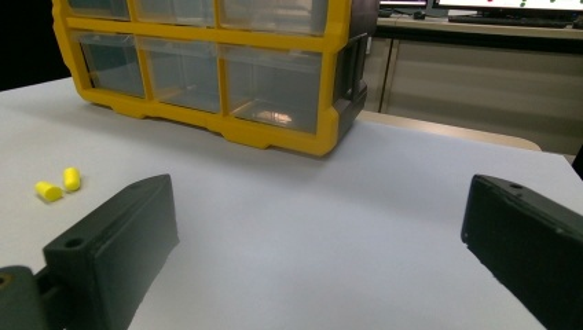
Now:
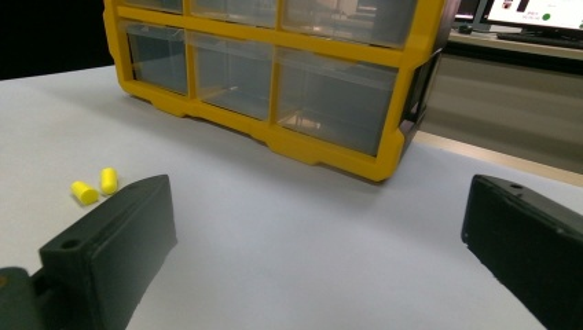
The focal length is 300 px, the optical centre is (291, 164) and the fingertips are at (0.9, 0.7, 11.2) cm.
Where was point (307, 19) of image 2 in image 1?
[246, 17]
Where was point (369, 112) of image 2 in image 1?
[306, 95]
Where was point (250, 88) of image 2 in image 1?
[207, 86]
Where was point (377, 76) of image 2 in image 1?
[306, 62]
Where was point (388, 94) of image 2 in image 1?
[317, 76]
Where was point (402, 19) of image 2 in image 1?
[321, 9]
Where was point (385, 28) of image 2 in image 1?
[314, 18]
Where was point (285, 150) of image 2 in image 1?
[238, 138]
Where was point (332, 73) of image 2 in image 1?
[268, 63]
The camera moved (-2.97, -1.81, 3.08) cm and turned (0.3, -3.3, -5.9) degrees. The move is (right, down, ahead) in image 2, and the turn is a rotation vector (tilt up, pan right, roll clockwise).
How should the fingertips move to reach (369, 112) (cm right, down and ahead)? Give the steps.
Match in image 1: (306, 95)
Lens distortion: small
Corrected for the turn = (306, 95) rotated by (-0.3, 3.3, 5.9) degrees = (330, 99)
Shift in x = 330 - 369 = -39 px
Pixels from centre = 330 - 291 = 39 px
Depth = (focal length · move right - pixels from centre · move ahead) / shift = (300 · (-2.97) - 39 · 3.08) / (-39) = (-891 - 120.12) / (-39) = -1011.12 / (-39) = 25.9 cm
Right of the camera = (x - centre x) · depth / focal length = (369 - 291) · 25.9 / 300 = 6.7 cm
Down from the camera = (y - centre y) · depth / focal length = (112 - 164) · 25.9 / 300 = -4.5 cm
From the fingertips = (right, down, depth) - fingertips = (6.7, -4.5, 25.9) - (0.9, 0.7, 11.2) = (5.8, -5.2, 14.7) cm
Is that point where the fingertips would close? no
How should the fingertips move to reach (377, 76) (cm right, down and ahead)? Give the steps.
Match in image 1: (306, 62)
Lens distortion: small
Corrected for the turn = (306, 62) rotated by (-0.3, 3.3, 5.9) degrees = (334, 66)
Shift in x = 334 - 377 = -43 px
Pixels from centre = 334 - 291 = 43 px
Depth = (focal length · move right - pixels from centre · move ahead) / shift = (300 · (-2.97) - 43 · 3.08) / (-43) = (-891 - 132.44) / (-43) = -1023.44 / (-43) = 23.8 cm
Right of the camera = (x - centre x) · depth / focal length = (377 - 291) · 23.8 / 300 = 6.8 cm
Down from the camera = (y - centre y) · depth / focal length = (76 - 164) · 23.8 / 300 = -7.0 cm
From the fingertips = (right, down, depth) - fingertips = (6.8, -7.0, 23.8) - (0.9, 0.7, 11.2) = (5.9, -7.7, 12.6) cm
Is that point where the fingertips would close? no
